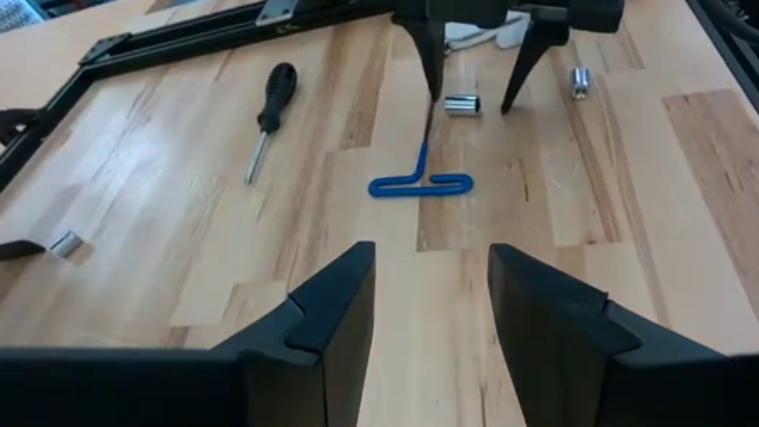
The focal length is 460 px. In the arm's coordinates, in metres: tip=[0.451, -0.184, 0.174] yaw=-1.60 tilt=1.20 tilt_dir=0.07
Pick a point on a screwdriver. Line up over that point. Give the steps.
Screwdriver: pixel (281, 80)
Where the gripper would land: below the picture
Error right in the picture ≈ -0.154 m
Error up in the picture ≈ 0.343 m
Picture right, in the arm's axes = (cos(yaw), sin(yaw)) = (cos(-1.60), sin(-1.60)) = (-0.029, -1.000)
Picture up, in the arm's axes = (-sin(yaw), cos(yaw)) = (1.000, -0.029)
Move = error right × picture right + error up × picture up = -0.154 × (-0.029, -1.000) + 0.343 × (1.000, -0.029) = (0.347, 0.144) m
Goal = tip + move = (0.451, -0.184) + (0.347, 0.144) = (0.798, -0.040) m
Length of the move = √(0.347² + 0.144²) = 0.376 m
Lined up already (within 0.02 m)? 0.376 ≥ 0.02, so no
